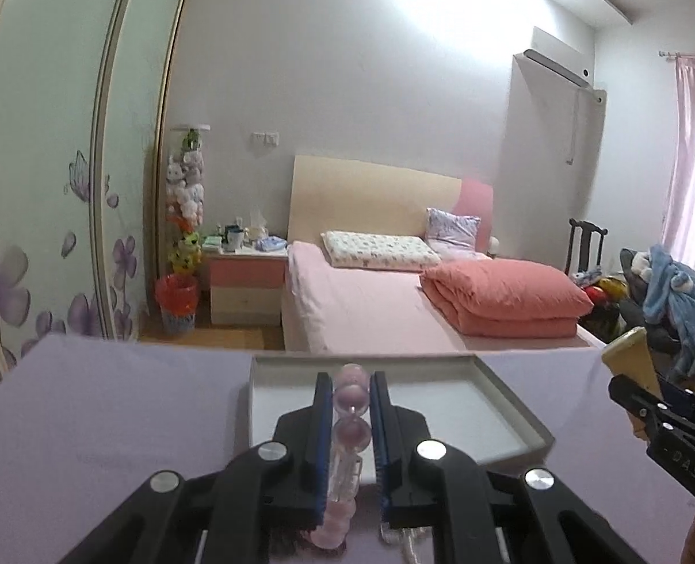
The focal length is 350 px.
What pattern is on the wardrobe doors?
The doors are decorated with purple flowers and butterflies.
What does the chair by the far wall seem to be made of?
Dark wood
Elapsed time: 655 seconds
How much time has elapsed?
655 seconds have elapsed.
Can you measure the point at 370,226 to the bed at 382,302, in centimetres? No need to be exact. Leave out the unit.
89
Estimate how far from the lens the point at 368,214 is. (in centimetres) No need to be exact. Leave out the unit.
232
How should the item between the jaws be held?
Grip it gently but steadily so its rounded, bead-like parts don't slip.
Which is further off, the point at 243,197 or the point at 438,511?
point at 243,197
